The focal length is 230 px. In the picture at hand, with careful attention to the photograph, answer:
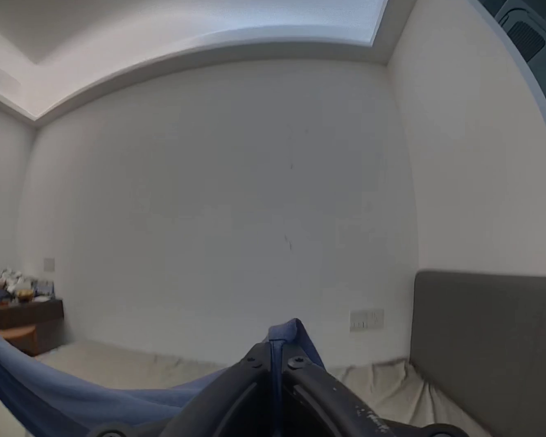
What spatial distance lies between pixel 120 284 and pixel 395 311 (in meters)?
1.532

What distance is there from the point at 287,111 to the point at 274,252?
80.0cm

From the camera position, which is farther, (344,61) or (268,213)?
(344,61)

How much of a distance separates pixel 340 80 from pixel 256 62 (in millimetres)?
567

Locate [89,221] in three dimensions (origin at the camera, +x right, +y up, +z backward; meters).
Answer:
(-1.216, 0.015, -1.232)

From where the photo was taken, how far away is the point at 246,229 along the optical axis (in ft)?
3.745

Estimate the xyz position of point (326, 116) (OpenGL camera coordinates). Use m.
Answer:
(0.293, 0.585, -1.229)

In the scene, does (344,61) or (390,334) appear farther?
(344,61)

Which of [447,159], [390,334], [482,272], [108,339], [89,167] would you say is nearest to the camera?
[482,272]

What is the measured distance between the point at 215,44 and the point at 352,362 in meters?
2.050

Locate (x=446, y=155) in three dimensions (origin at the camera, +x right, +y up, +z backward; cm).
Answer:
(73.4, 29.5, -79.6)

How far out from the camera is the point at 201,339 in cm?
105.7

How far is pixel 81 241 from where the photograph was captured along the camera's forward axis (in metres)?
1.215

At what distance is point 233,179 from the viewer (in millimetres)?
1195

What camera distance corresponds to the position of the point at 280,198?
3.794 feet

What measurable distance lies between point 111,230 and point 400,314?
5.619ft

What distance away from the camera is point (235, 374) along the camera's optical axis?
72mm

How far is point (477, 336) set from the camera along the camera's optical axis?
0.476 meters

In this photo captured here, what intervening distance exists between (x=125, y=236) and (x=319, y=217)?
110.2cm

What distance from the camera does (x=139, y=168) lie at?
49.61 inches

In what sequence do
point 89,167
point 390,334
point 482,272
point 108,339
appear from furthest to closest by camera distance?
1. point 89,167
2. point 108,339
3. point 390,334
4. point 482,272

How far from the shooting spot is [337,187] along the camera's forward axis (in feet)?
3.755

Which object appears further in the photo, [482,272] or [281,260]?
[281,260]
